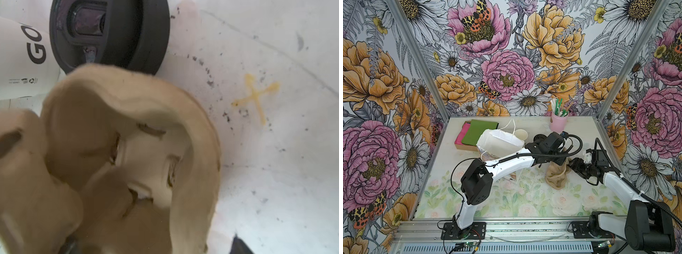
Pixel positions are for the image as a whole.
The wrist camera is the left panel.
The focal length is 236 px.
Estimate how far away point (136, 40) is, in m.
0.144
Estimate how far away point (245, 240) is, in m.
0.138
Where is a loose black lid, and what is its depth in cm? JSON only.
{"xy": [109, 10], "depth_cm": 13.1}
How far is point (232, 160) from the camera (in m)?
0.139
